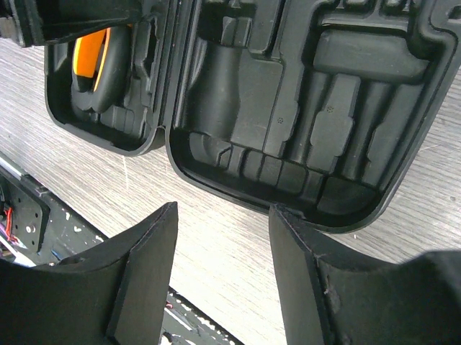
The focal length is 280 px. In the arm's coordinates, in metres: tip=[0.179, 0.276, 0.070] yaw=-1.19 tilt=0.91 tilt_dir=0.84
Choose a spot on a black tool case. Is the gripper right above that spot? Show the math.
Black tool case: at (300, 104)
Going straight down, the gripper lands at: (241, 202)
Offset right in the picture ≈ 0.031 m
Offset up in the picture ≈ 0.056 m
Picture right, in the arm's axes = (cos(yaw), sin(yaw)) = (cos(-1.19), sin(-1.19)) = (0.372, -0.928)
Picture up, in the arm's axes = (-sin(yaw), cos(yaw)) = (0.928, 0.372)
Move = offset right × picture right + offset up × picture up = 0.031 × (0.372, -0.928) + 0.056 × (0.928, 0.372) = (0.064, -0.008) m
Target = tip + move = (0.179, 0.276) + (0.064, -0.008) = (0.243, 0.268) m
Length of the move = √(0.064² + (-0.008)²) = 0.064 m
Lined up (within 0.02 m)? 0.064 ≥ 0.02, so no
